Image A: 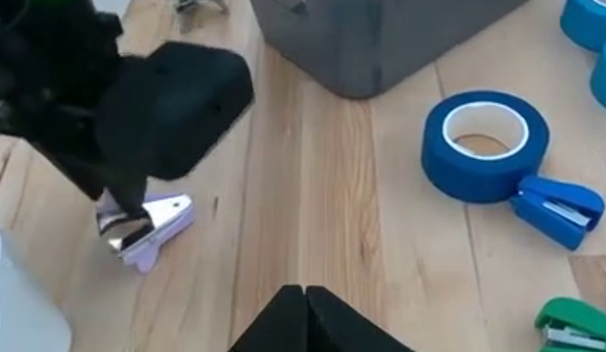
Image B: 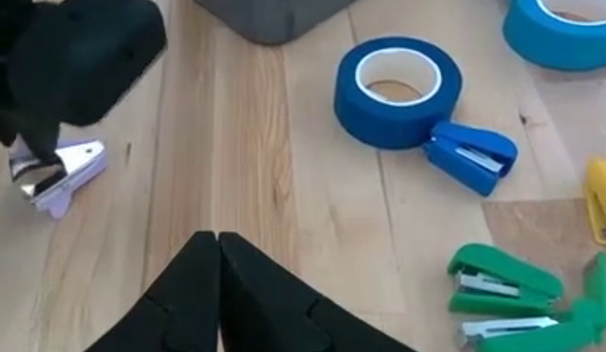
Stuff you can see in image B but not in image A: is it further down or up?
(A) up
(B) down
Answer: (B)
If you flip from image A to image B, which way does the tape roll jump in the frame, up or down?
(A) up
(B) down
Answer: (A)
